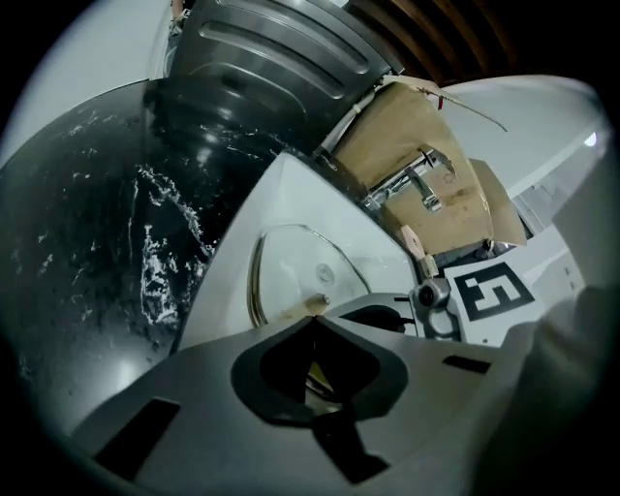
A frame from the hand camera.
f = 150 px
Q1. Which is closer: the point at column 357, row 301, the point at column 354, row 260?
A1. For the point at column 357, row 301 versus the point at column 354, row 260, closer to the camera is the point at column 357, row 301.

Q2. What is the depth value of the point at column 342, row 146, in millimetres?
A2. From the lens, the point at column 342, row 146 is about 393 millimetres away.

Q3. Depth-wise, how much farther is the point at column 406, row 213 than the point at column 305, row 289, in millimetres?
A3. The distance from the camera to the point at column 406, row 213 exceeds that to the point at column 305, row 289 by 105 millimetres.

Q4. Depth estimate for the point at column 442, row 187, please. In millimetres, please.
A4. The point at column 442, row 187 lies at roughly 278 millimetres from the camera.

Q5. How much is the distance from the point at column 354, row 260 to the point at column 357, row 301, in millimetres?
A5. Going straight from the point at column 354, row 260 to the point at column 357, row 301 covers 262 millimetres.

